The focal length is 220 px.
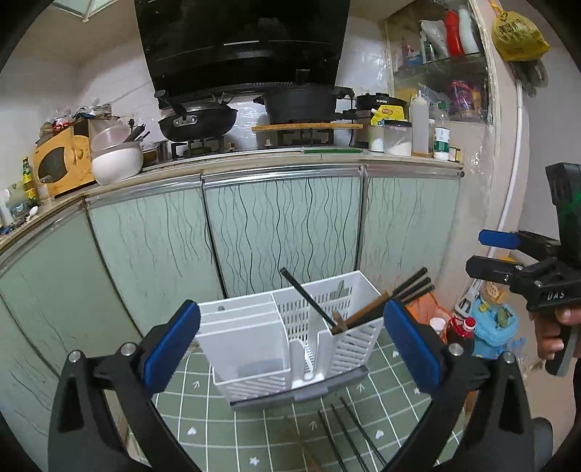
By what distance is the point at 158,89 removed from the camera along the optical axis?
0.750m

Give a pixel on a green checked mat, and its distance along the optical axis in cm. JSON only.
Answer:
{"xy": [276, 428], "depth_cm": 25.4}

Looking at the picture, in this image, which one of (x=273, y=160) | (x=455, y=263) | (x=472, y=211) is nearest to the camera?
(x=273, y=160)

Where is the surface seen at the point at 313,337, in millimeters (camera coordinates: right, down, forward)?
(39, 162, 348)

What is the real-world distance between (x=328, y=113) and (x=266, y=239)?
1.732ft

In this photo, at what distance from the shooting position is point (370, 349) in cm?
30.0

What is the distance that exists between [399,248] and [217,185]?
0.620 meters

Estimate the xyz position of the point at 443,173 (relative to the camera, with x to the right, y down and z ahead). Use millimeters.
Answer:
(537, -236, 621)

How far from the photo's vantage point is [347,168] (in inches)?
23.07

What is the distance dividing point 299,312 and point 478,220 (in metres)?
0.740

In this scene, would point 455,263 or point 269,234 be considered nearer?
point 269,234

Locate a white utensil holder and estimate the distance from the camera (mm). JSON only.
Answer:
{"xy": [291, 345], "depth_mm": 242}

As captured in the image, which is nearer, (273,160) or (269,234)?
(273,160)

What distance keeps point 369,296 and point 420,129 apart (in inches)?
26.44

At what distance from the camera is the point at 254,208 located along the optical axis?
606 millimetres

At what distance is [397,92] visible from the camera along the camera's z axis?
926 millimetres

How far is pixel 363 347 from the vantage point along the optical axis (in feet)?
0.949

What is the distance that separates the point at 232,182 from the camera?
1.858 ft

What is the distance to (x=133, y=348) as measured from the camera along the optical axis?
0.202ft
